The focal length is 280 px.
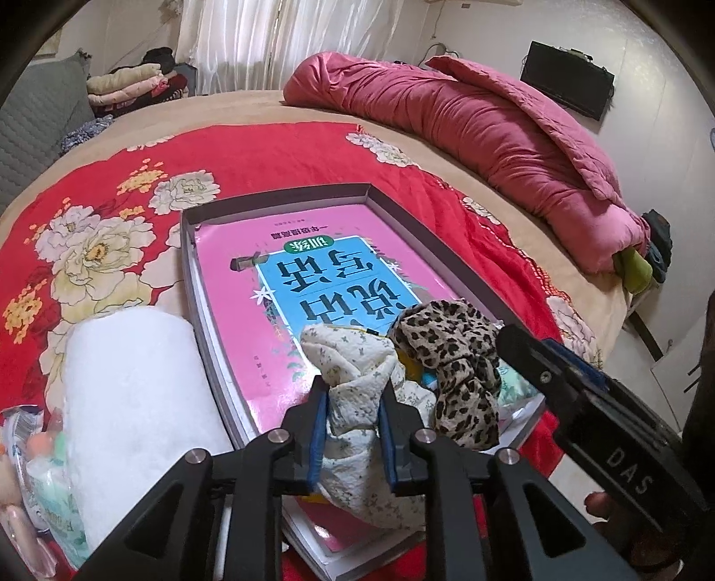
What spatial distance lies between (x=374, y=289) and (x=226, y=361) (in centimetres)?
13.4

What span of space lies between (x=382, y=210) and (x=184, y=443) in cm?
30.5

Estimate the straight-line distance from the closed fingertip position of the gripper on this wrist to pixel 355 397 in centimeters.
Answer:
3.4

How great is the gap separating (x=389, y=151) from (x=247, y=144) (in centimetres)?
29.7

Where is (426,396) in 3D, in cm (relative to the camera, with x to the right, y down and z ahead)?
(3.6, 4.2, 12.8)

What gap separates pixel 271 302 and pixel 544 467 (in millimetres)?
259

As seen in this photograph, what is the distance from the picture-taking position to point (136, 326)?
0.320ft

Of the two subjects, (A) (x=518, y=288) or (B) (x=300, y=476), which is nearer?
(B) (x=300, y=476)

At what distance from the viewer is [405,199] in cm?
36.9

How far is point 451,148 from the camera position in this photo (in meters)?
0.647

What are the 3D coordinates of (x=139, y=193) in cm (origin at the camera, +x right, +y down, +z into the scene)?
(-32.2, -17.6, 28.6)

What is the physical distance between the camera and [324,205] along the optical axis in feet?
0.992

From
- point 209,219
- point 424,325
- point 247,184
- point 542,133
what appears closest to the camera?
point 424,325

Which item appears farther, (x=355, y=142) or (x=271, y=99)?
(x=271, y=99)

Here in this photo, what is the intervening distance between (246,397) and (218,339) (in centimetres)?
4.8

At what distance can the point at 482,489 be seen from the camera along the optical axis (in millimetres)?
63

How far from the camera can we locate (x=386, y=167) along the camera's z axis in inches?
17.89

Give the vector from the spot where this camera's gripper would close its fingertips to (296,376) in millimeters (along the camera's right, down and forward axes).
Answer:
(-37, 6, 38)

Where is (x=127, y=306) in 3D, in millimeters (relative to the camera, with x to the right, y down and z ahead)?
(-188, -4, 169)

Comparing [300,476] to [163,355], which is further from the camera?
[163,355]

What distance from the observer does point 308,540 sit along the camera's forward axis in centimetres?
10.3

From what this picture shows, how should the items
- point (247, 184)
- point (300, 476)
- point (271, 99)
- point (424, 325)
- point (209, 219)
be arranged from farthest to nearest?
point (271, 99) > point (247, 184) > point (209, 219) > point (424, 325) > point (300, 476)

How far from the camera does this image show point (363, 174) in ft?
1.357

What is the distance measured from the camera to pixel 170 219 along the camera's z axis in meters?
0.258

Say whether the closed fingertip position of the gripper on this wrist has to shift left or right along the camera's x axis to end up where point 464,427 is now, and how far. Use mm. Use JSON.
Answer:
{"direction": "right", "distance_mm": 55}

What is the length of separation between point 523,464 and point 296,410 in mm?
78

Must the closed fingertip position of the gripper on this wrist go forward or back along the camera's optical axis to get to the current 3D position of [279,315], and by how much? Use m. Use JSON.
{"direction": "forward", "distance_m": 0.065}
